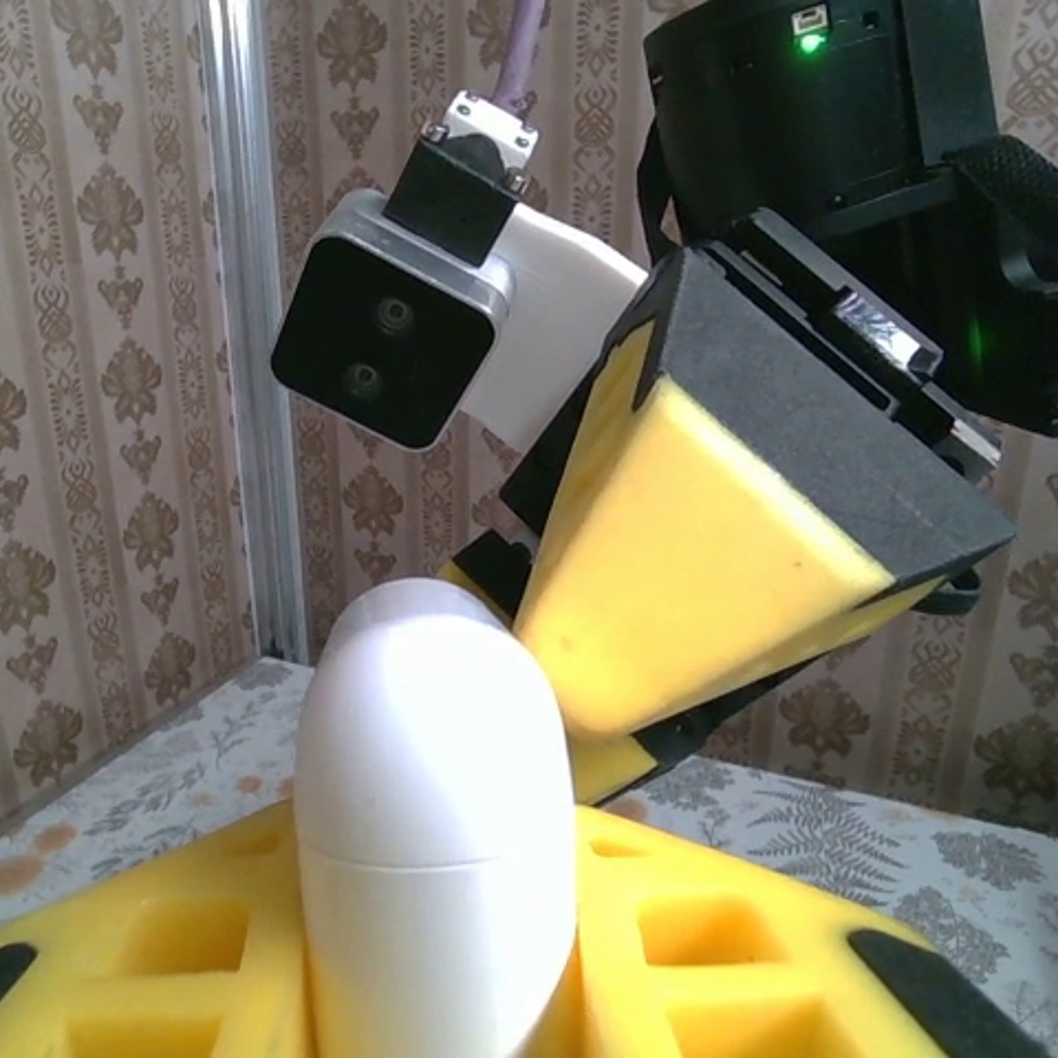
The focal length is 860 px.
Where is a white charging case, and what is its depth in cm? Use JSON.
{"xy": [428, 816], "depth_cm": 5.7}
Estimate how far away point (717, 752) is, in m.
0.751
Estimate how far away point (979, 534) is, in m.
0.107
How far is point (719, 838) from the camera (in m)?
0.595
